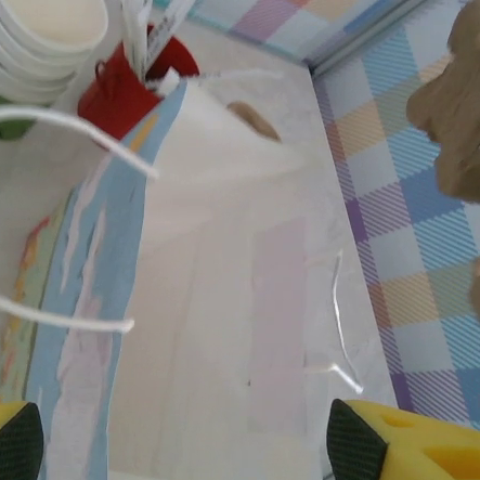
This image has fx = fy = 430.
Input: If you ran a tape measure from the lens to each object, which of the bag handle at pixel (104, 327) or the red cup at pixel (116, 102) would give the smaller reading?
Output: the bag handle
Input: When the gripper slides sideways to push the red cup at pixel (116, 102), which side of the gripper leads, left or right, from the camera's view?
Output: left
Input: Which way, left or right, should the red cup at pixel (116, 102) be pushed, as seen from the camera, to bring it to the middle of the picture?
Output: right
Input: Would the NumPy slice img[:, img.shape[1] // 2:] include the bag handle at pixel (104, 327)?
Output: no
